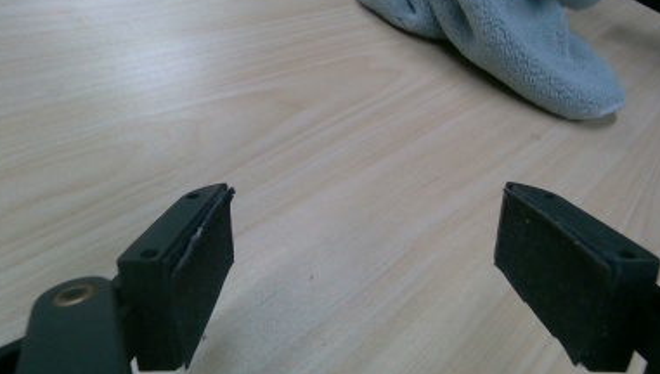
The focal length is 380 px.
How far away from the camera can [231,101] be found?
0.659ft

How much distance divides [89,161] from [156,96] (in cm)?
5.0

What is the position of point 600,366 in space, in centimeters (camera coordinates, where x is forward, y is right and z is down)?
(7.2, 5.1, 3.4)

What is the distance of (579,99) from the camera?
0.26m

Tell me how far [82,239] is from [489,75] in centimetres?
27.2

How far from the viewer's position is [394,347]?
0.471 feet

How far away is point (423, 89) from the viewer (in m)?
0.25

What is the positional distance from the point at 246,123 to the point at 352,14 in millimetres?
149

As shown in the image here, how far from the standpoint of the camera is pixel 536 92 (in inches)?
10.11

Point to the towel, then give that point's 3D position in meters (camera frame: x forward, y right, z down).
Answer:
[515, 33], at (0.246, 0.122, -0.101)

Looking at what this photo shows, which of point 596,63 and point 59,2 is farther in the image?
point 596,63

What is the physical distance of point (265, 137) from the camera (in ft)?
0.63

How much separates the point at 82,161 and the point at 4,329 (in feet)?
0.23

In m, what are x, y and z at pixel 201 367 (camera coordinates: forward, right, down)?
(0.124, -0.042, 0.060)

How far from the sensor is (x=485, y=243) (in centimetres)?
18.3

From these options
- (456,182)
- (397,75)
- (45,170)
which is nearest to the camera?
(45,170)

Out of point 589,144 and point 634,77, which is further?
point 634,77

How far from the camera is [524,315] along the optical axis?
0.536ft
